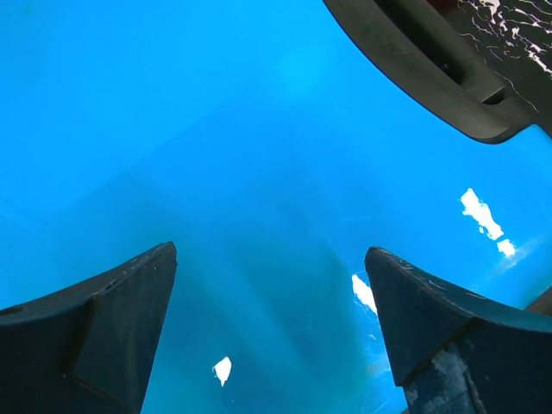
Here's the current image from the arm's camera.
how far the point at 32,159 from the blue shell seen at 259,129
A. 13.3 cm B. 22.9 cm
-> A
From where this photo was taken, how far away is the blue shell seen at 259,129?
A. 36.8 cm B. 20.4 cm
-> B
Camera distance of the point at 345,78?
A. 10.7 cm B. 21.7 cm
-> B
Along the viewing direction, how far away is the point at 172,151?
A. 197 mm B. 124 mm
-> A
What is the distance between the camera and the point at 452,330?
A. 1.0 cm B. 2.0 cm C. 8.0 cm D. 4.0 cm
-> C
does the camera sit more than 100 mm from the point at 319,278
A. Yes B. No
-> A
